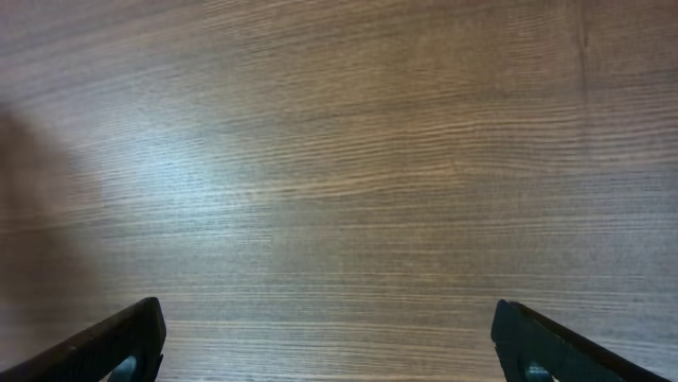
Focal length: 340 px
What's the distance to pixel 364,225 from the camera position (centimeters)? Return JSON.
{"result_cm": 22.4}

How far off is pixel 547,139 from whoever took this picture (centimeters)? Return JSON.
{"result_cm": 20.2}

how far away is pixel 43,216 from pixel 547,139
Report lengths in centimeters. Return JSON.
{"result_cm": 37.8}

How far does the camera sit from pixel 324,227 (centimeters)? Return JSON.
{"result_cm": 22.9}

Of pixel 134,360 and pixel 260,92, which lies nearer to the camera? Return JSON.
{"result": "pixel 134,360"}

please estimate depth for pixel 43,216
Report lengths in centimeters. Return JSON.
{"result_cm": 28.0}

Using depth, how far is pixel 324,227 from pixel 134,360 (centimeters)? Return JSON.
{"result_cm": 15.5}

